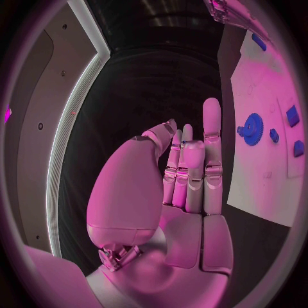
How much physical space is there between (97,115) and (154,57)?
0.78 m

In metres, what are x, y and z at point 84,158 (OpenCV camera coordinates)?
(-0.714, 0.033, 0.709)

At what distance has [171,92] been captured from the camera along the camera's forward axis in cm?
60.9

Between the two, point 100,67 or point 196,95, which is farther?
point 100,67

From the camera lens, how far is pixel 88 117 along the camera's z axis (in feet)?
2.58

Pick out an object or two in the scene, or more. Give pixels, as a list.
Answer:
- gear [251, 129]
- block [292, 115]

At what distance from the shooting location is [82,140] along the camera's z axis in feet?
2.46

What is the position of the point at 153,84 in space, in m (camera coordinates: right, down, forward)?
(-0.015, -0.480, 0.657)

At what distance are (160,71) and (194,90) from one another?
35.1 centimetres

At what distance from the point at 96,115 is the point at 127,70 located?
511mm

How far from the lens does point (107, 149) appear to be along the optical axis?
661 mm

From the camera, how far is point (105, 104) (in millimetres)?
749

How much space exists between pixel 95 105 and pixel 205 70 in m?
1.17

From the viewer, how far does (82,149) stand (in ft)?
2.40

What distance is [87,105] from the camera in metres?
0.83

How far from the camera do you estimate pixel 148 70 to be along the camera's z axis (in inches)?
27.57

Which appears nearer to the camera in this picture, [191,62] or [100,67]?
[191,62]
